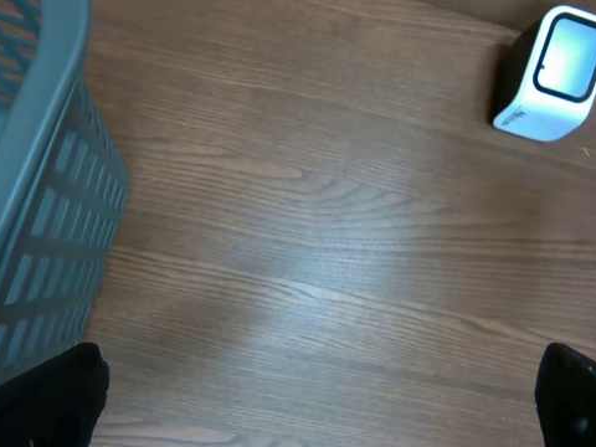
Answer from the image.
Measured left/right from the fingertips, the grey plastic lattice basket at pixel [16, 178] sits 11 centimetres to the left.
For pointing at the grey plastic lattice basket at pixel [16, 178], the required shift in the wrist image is up.
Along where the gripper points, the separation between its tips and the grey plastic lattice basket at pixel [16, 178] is 8 centimetres.
